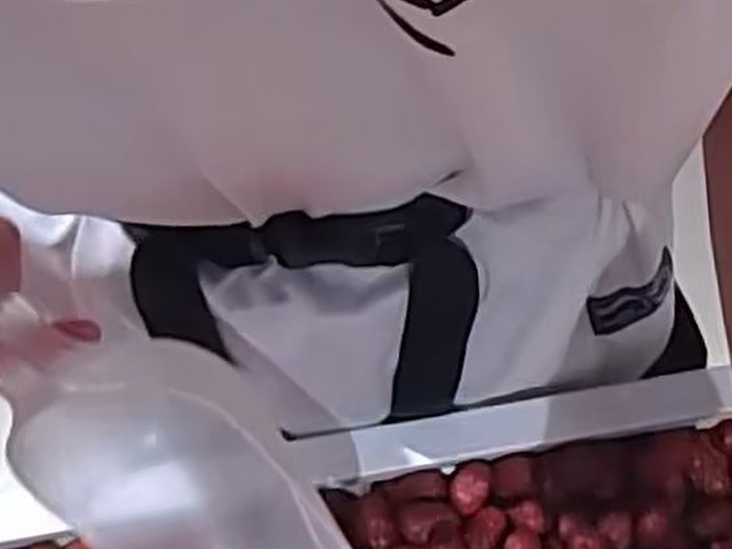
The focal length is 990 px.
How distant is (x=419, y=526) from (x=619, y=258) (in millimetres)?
176

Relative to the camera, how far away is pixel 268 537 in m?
0.450

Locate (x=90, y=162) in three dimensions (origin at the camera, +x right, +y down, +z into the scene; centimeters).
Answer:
(-8.6, -3.6, 32.0)

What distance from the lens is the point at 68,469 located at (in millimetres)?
429

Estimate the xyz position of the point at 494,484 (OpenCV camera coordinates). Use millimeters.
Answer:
(71, 112, 542)

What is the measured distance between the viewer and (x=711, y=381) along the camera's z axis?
53.2 centimetres

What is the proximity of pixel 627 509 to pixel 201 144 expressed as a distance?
332mm

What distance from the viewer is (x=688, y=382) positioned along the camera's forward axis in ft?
1.756

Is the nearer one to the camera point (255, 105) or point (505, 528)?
point (255, 105)

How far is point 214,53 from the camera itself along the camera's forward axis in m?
0.283

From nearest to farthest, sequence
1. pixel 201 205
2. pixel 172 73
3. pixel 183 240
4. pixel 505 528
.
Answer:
pixel 172 73
pixel 201 205
pixel 183 240
pixel 505 528

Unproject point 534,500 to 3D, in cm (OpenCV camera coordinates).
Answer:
(9.2, 12.0, 53.5)

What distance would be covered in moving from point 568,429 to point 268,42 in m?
0.334

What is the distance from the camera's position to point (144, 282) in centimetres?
43.1

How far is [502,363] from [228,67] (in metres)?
0.258

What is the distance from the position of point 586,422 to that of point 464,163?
25.7 cm

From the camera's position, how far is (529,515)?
533 mm

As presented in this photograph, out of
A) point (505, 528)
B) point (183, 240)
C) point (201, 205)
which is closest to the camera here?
point (201, 205)

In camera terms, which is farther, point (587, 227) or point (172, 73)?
point (587, 227)

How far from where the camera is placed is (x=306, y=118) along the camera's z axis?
310mm

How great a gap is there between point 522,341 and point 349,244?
134 mm

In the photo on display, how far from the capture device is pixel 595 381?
1.862 feet
